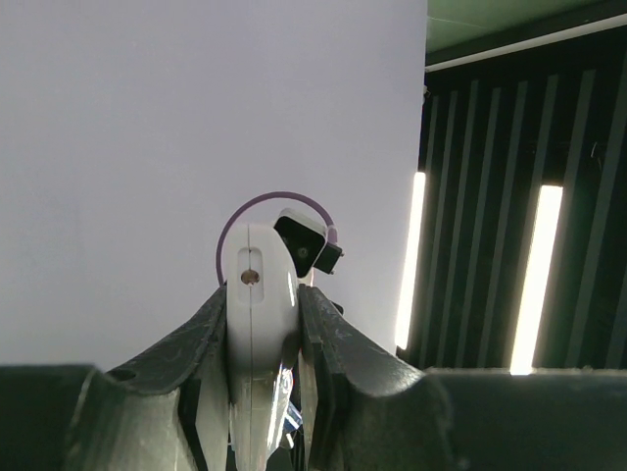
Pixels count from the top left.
[request] Assess if the spot at pixel x=350, y=279 is at a larger distance from the camera than the spot at pixel x=577, y=44.
[reply] Nope
[request] Measure the straight-line distance from the spot at pixel x=420, y=352 to the spot at pixel x=54, y=63. In millimeters, please.
[reply] About 2625 millimeters, straight-line.
[request] Determine whether the spot at pixel x=54, y=63 is located at a distance greater than 400 millimeters from the camera.
[reply] Yep
[request] How far is the spot at pixel x=614, y=224 from where the picture was taken, in millimeters?
[reply] It's about 1785 millimeters away.
[request] The spot at pixel x=164, y=133 — depth, in millimeters?
[reply] The camera is 768 millimeters from the spot at pixel x=164, y=133.
[request] Which one is closer up, the spot at pixel x=181, y=95 or the spot at pixel x=420, y=352?
[reply] The spot at pixel x=181, y=95.
